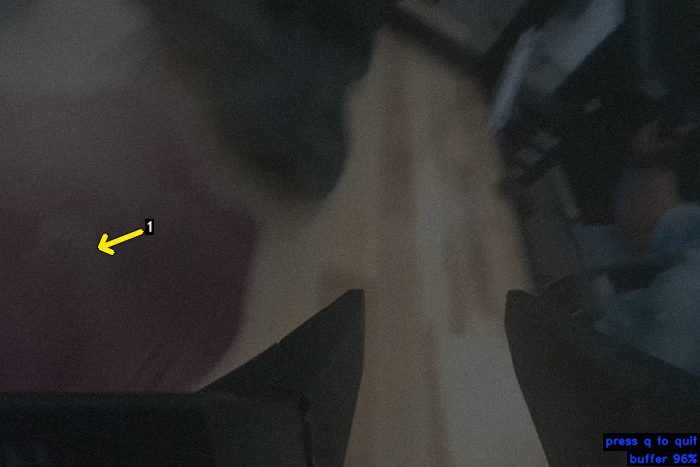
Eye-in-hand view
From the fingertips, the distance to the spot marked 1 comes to 22 cm.
